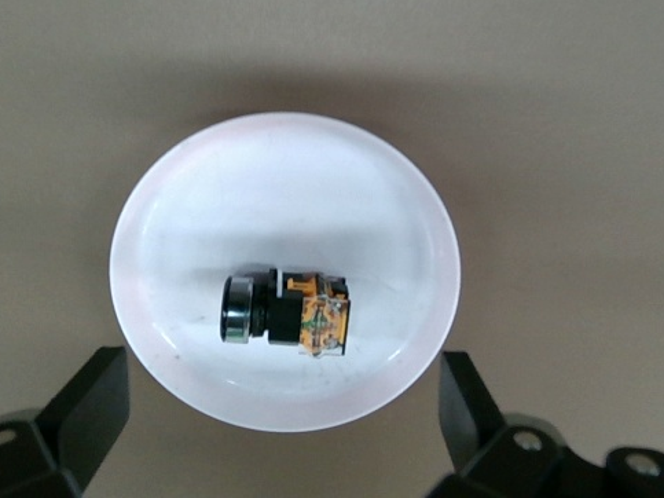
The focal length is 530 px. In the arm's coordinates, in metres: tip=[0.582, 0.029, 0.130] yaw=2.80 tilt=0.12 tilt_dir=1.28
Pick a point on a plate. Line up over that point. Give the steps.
Plate: at (288, 191)
Spot straight below the gripper: (299, 224)
Error right in the picture ≈ -0.006 m
Error up in the picture ≈ 0.019 m
Picture right, in the arm's axes = (cos(yaw), sin(yaw)) = (cos(2.80), sin(2.80)) = (-0.942, 0.335)
Picture up, in the arm's axes = (-sin(yaw), cos(yaw)) = (-0.335, -0.942)
Move = error right * picture right + error up * picture up = -0.006 * (-0.942, 0.335) + 0.019 * (-0.335, -0.942) = (-0.001, -0.020) m
Goal = tip + move = (0.582, 0.029) + (-0.001, -0.020) = (0.581, 0.009) m
Length of the move = sqrt((-0.001)^2 + (-0.020)^2) = 0.02002 m
Already lined up (within 0.02 m)? 0.02002 >= 0.02, so no
